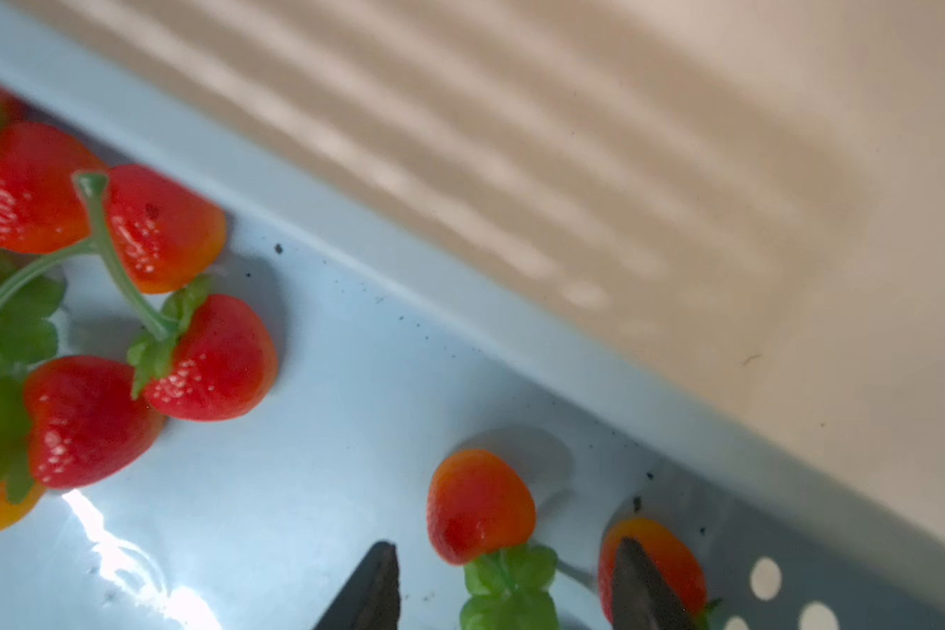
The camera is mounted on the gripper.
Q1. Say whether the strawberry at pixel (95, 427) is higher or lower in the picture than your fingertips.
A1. higher

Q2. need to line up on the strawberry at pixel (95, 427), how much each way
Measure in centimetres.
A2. left 9.4 / up 1.4

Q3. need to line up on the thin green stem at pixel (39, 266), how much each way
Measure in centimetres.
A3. left 11.0 / up 4.5

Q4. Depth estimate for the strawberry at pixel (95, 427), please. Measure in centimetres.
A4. 11.1

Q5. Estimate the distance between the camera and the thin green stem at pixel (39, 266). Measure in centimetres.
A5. 11.4

